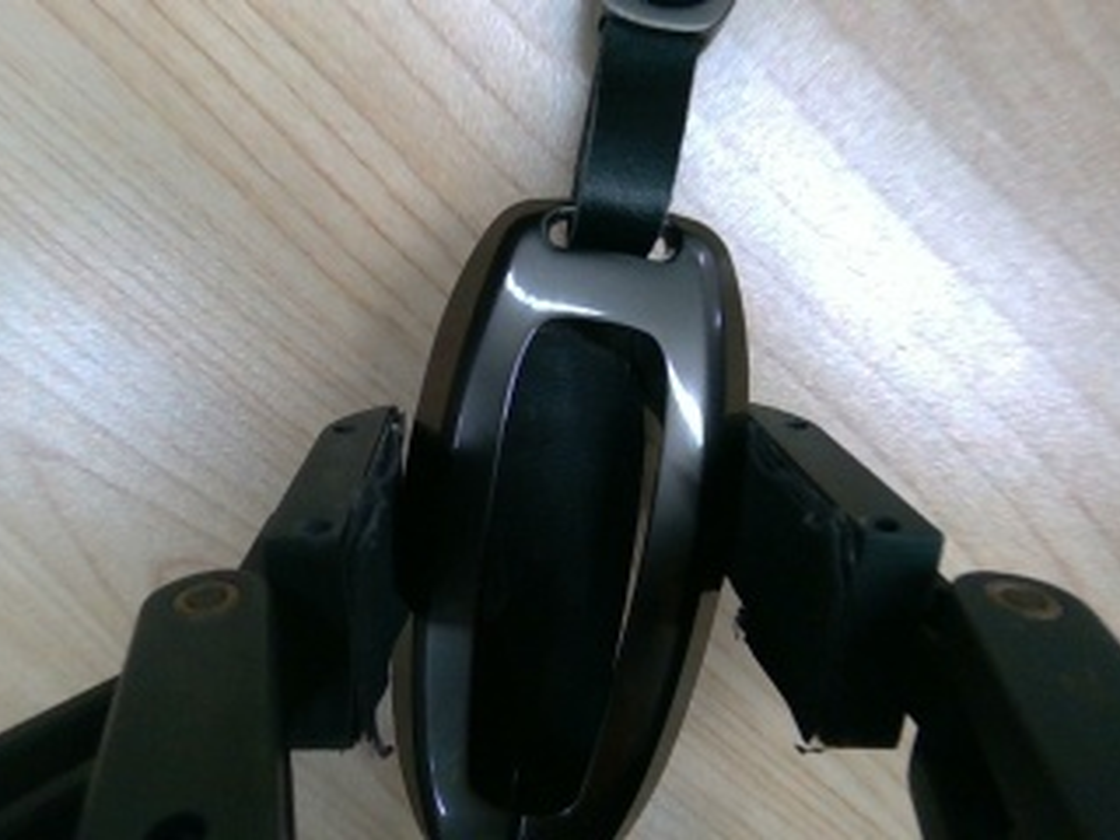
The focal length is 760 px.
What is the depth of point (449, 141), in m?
0.113
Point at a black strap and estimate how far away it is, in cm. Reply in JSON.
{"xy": [649, 57], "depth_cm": 8.3}
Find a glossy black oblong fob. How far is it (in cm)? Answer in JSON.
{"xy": [565, 530], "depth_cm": 8.2}
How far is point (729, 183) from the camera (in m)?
0.112
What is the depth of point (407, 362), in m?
0.119
